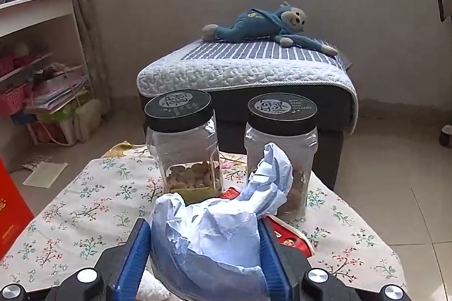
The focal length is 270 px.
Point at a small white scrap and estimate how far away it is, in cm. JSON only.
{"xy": [152, 287], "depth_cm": 28.5}
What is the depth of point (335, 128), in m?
0.581
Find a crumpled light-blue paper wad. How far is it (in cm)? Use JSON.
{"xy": [213, 249], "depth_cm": 10.0}
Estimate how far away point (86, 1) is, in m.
1.072
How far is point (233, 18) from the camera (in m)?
1.043
